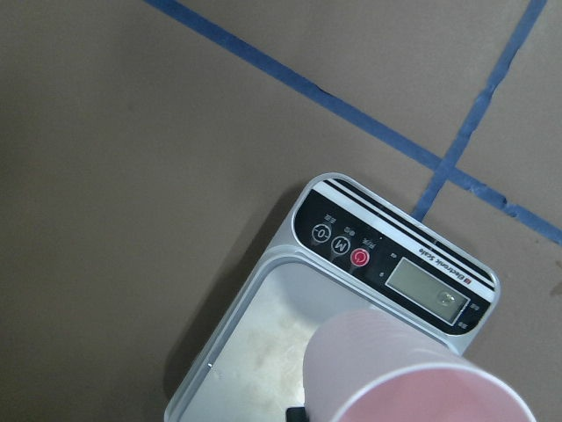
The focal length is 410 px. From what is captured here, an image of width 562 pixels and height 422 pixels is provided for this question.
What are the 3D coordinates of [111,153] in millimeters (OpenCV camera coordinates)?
(-109, -38, 262)

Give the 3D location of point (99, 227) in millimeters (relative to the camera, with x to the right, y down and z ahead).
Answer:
(-119, 9, 267)

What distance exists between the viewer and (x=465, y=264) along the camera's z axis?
26.3cm

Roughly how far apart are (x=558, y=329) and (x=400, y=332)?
0.628ft

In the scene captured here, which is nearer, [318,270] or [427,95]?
[318,270]

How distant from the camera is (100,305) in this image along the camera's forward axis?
0.274 m

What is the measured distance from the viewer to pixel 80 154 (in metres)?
0.261

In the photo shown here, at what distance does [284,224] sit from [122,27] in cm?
15.8

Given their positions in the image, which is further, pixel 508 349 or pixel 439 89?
pixel 508 349

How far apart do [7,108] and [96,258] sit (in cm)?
10.8

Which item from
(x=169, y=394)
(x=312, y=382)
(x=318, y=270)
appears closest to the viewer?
(x=312, y=382)

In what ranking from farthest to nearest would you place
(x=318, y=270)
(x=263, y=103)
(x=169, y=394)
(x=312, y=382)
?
1. (x=169, y=394)
2. (x=263, y=103)
3. (x=318, y=270)
4. (x=312, y=382)

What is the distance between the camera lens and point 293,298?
0.247 m

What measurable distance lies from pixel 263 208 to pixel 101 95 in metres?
0.125

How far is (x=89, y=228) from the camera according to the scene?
0.876 feet

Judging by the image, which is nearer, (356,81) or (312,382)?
(312,382)

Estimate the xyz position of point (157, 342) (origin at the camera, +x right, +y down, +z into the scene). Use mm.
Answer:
(-85, 88, 279)

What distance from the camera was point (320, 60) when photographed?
0.860 ft

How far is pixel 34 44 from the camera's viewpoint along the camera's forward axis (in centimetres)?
25.1

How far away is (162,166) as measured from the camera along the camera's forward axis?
10.42 inches

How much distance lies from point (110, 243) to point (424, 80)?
233mm

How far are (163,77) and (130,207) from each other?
0.280 feet

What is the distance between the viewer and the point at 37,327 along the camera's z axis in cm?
27.3
